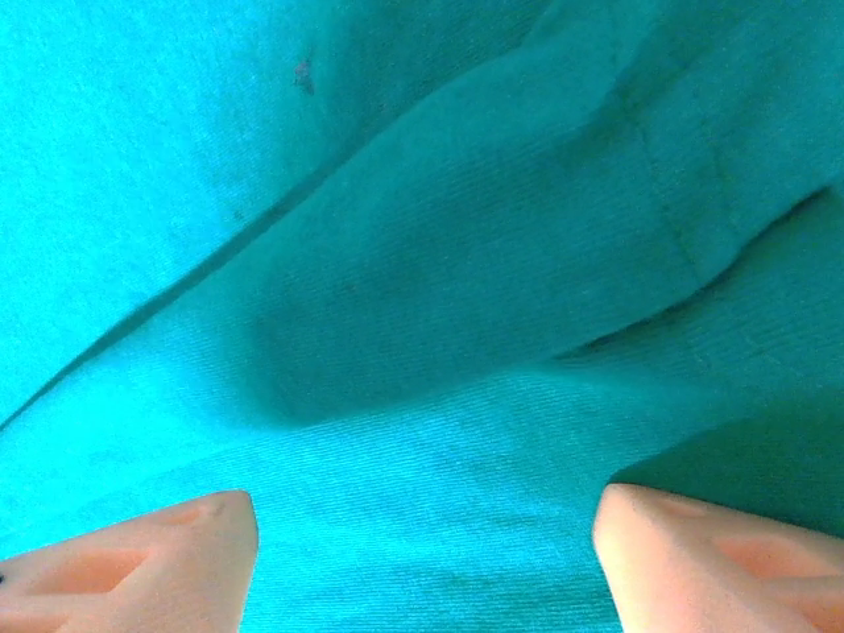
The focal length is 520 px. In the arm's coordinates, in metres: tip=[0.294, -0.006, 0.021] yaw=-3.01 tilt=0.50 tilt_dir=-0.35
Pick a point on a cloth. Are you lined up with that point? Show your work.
Cloth: at (543, 260)
Going straight down, the gripper lands at: (450, 489)
Error right in the image ≈ 0.017 m
Error up in the image ≈ 0.045 m
Image right, in the arm's axes = (cos(yaw), sin(yaw)) = (cos(-3.01), sin(-3.01)) = (-0.991, -0.131)
Image up, in the arm's axes = (-sin(yaw), cos(yaw)) = (0.131, -0.991)
Move = error right · image right + error up · image up = 0.017 · (-0.991, -0.131) + 0.045 · (0.131, -0.991) = (-0.011, -0.047) m
Goal = tip + move = (0.294, -0.006) + (-0.011, -0.047) = (0.283, -0.053) m
Length of the move = √((-0.011)² + (-0.047)²) = 0.048 m
Lined up (within 0.02 m)? 0.048 ≥ 0.02, so no
